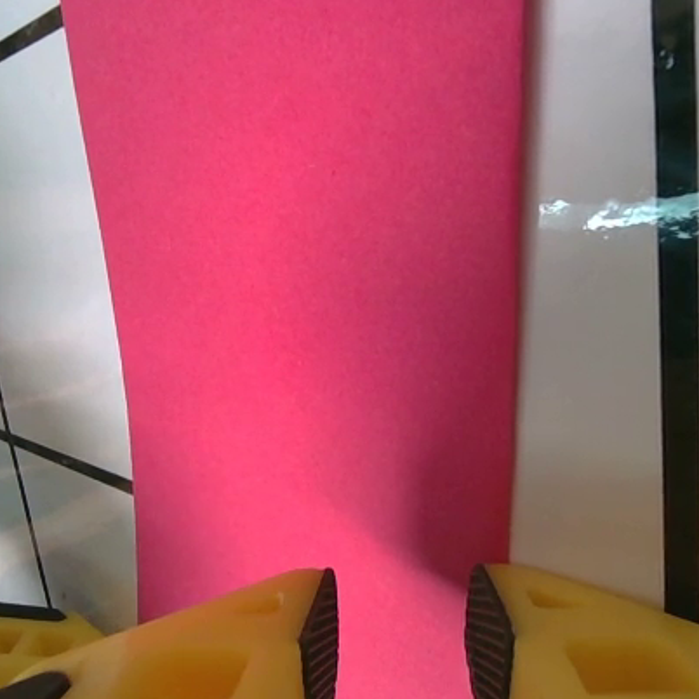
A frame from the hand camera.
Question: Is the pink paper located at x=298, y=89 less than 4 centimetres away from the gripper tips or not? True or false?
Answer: False

